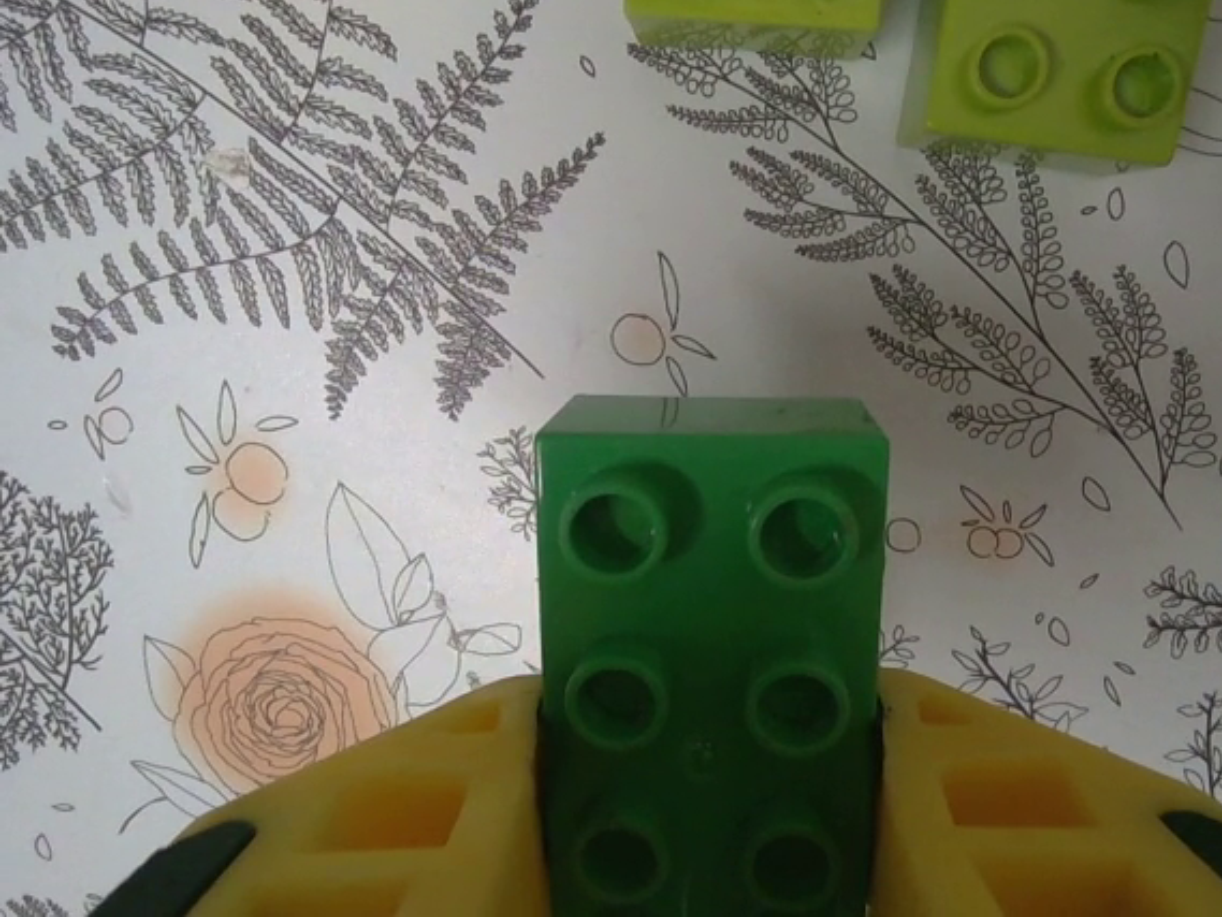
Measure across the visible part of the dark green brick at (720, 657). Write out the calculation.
True span ≈ 3.3 cm
Endpoints: (542, 657), (877, 657)
Span in pixels = 877 − 542 = 335 px
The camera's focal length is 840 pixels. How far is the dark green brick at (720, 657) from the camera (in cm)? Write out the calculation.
Distance from the camera = focal length × true span / span in pixels = 840 × 3.3 / 335 = 8.3 cm
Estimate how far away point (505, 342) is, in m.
0.131
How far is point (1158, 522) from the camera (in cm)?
13.2
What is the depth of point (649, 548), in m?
0.078
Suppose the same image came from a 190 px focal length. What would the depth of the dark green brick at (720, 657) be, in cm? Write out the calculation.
Distance from the camera = focal length × true span / span in pixels = 190 × 3.3 / 335 = 1.9 cm
